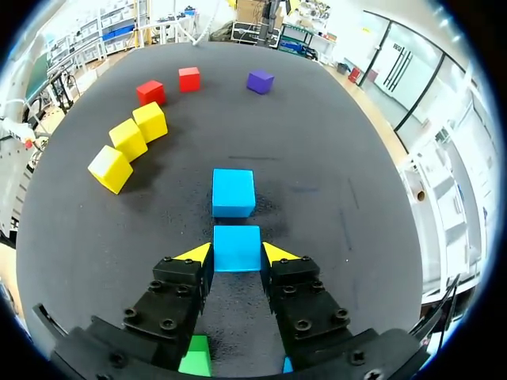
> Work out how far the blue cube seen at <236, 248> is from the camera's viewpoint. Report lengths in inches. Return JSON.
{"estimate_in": 3.8}
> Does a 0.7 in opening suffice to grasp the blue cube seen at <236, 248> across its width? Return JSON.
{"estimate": false}
